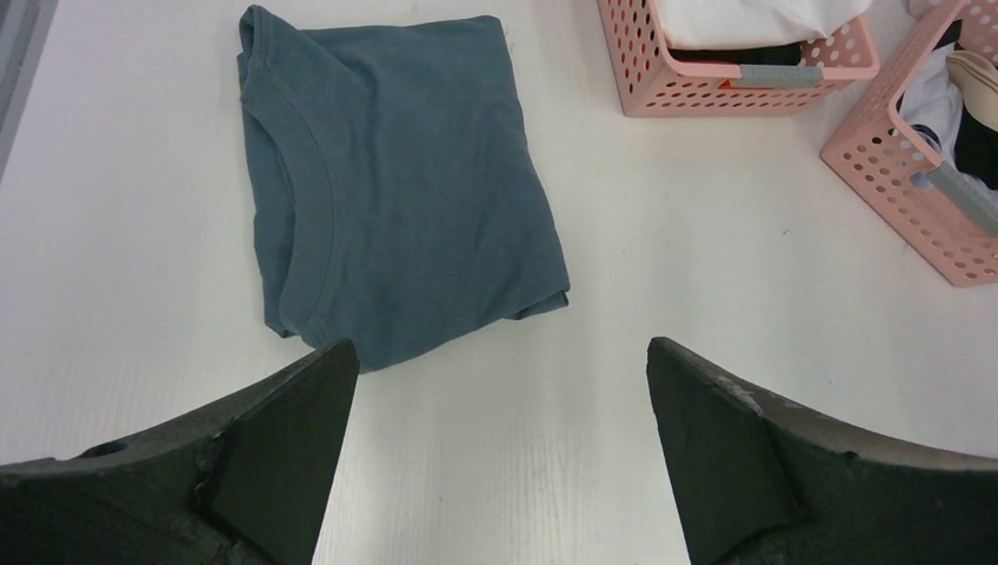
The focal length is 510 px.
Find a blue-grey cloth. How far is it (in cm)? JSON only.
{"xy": [406, 236], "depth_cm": 35.0}
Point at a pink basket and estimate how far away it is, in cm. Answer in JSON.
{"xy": [666, 87], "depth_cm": 40.6}
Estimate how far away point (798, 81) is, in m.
0.41
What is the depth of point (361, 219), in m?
0.34
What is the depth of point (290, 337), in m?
0.34
